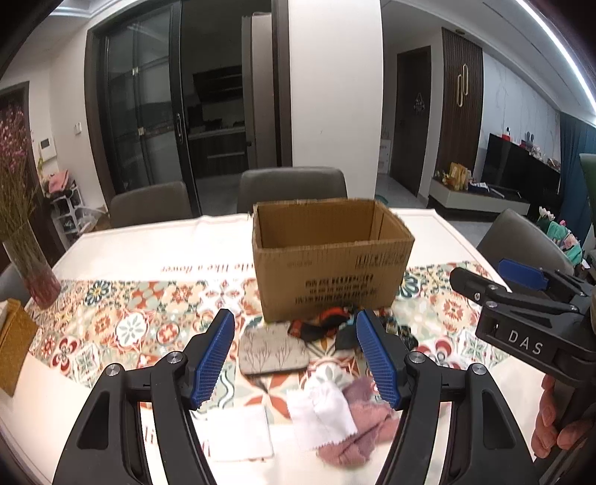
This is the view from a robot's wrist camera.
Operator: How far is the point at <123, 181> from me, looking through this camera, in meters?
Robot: Roughly 1.44 m.
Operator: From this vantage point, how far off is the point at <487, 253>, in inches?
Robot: Around 22 in.
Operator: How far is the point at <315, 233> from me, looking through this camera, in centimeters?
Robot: I'd estimate 44 cm.
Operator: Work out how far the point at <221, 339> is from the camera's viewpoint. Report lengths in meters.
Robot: About 0.10 m from the camera.
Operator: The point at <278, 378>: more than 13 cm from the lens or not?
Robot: yes
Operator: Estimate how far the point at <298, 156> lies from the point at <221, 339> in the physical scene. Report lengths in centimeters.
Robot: It's about 143 cm.
